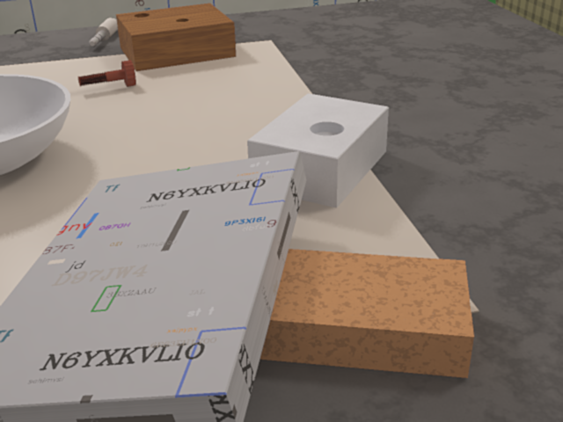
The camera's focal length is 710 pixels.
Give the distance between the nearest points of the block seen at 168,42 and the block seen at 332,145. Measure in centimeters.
16.8 centimeters

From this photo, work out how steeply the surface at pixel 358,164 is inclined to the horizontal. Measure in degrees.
90°

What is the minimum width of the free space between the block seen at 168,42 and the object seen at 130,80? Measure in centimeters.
2.1 centimeters

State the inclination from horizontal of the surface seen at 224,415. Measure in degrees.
90°

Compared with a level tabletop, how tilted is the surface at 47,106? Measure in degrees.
55°

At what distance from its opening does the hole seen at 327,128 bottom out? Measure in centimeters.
0.6 centimeters

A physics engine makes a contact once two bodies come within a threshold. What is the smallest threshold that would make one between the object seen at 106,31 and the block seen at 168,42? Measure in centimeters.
1.8 centimeters

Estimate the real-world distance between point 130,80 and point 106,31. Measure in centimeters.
13.4 centimeters

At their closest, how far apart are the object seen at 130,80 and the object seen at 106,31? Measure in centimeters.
9.0 centimeters

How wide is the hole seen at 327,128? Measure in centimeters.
1.9 centimeters

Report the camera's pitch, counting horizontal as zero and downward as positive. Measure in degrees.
31°

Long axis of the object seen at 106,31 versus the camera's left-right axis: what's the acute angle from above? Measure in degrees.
85°

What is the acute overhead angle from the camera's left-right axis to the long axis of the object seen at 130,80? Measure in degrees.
24°

